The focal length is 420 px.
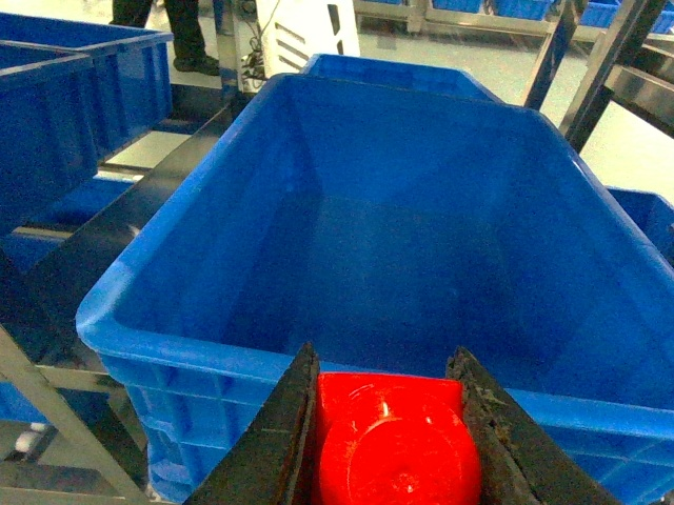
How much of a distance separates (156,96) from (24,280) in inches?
26.28

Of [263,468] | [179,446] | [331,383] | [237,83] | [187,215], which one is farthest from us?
[237,83]

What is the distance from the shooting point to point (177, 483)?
26.8 centimetres

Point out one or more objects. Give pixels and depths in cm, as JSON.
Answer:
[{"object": "red block", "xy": [392, 442], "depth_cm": 6.9}, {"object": "big dark blue crate", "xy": [348, 242], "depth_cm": 53.7}]

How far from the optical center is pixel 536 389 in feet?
1.270

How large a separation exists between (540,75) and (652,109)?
269 millimetres

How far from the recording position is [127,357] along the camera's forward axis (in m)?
0.172

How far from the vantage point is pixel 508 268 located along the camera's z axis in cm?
51.1

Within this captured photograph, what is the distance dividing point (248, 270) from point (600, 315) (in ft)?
1.083

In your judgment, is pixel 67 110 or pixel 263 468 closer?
pixel 263 468

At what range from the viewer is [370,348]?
412 mm

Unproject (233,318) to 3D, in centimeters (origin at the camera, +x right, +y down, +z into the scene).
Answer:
(-10.6, 5.5, 41.0)

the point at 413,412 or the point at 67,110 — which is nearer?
the point at 413,412

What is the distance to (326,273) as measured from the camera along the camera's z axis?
491 mm

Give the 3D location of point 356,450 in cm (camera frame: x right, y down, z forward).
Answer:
(0.2, 3.1, 6.8)

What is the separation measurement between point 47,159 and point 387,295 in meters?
0.473

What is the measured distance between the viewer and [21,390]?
1.291ft

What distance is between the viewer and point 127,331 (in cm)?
18.0
